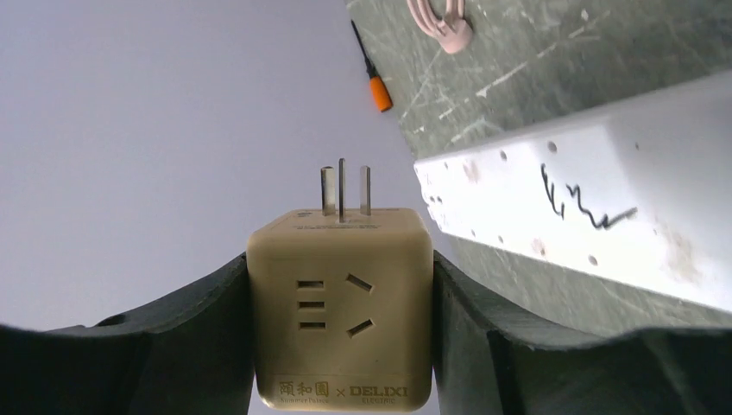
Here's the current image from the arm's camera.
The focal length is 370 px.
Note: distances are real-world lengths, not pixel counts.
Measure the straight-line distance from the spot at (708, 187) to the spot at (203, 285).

Roughly 15cm.

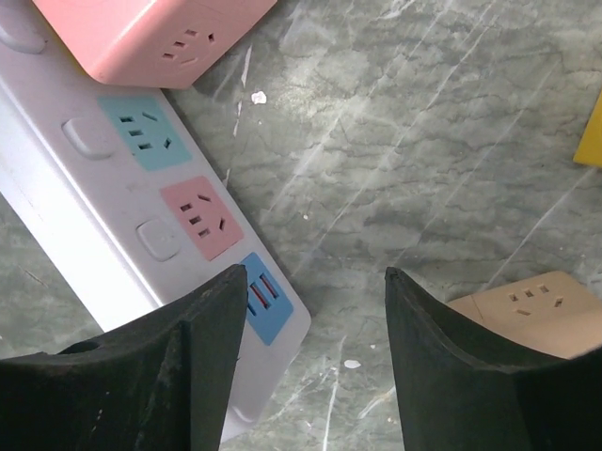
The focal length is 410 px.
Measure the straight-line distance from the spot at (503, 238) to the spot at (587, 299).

Roughly 5cm.

